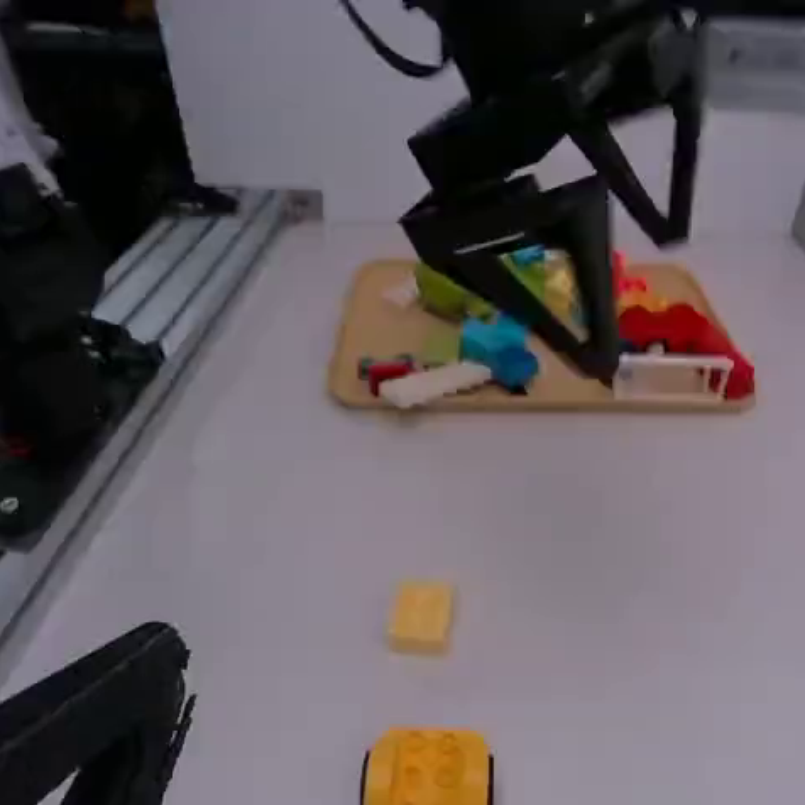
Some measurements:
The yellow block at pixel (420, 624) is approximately 0.033 meters in width.
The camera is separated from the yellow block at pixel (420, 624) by 0.378 meters.
